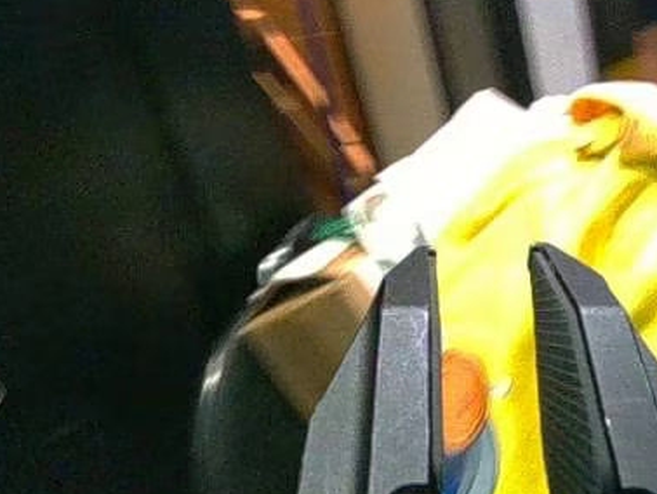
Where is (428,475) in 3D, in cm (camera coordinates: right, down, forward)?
(1.0, 2.2, 7.0)

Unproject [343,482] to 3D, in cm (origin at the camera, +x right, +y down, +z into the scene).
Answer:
(0.2, 2.3, 7.2)

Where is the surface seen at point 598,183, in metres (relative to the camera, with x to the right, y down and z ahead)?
(0.105, -0.024, 0.261)

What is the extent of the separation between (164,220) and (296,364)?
16.5 cm

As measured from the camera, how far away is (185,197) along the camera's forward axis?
1.771 ft

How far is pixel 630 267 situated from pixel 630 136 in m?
0.062

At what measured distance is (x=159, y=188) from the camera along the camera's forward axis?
1.727 feet

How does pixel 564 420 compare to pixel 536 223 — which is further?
pixel 536 223

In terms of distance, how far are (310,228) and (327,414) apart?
0.422m

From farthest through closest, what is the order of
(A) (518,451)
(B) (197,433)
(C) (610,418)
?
(B) (197,433)
(A) (518,451)
(C) (610,418)

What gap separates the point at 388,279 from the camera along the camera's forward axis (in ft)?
0.306

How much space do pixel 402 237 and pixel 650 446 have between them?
1.117 ft

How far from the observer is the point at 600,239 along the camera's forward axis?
24.9 centimetres

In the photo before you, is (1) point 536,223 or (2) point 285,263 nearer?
(1) point 536,223

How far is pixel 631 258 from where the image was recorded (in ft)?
0.784

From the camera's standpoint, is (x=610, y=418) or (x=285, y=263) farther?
(x=285, y=263)

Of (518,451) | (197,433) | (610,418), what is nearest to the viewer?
(610,418)

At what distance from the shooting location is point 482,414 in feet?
0.801

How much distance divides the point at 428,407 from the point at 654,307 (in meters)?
0.175

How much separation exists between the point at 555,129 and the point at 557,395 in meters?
0.241

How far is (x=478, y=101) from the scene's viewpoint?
0.471 metres

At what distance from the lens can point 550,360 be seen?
92 millimetres

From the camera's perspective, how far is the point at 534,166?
292 millimetres
